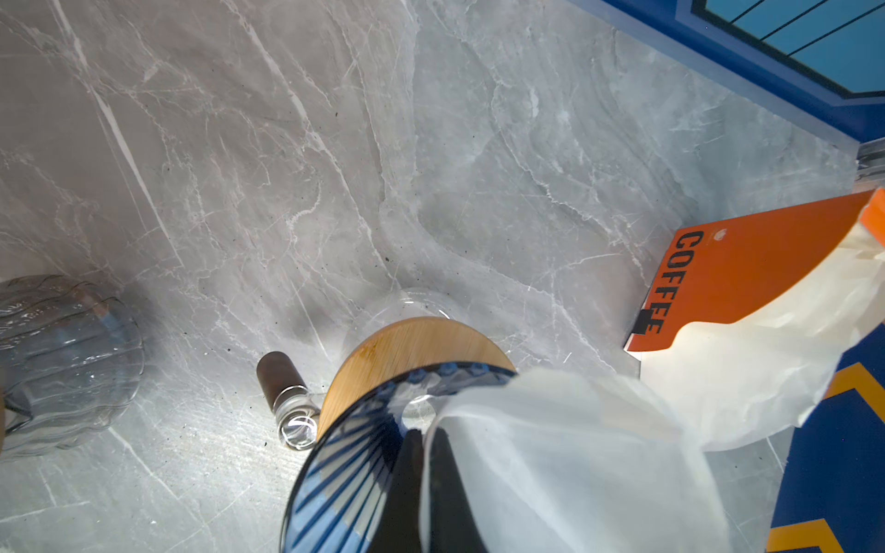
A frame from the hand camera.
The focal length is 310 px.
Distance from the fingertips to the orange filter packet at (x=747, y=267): 0.258 m.
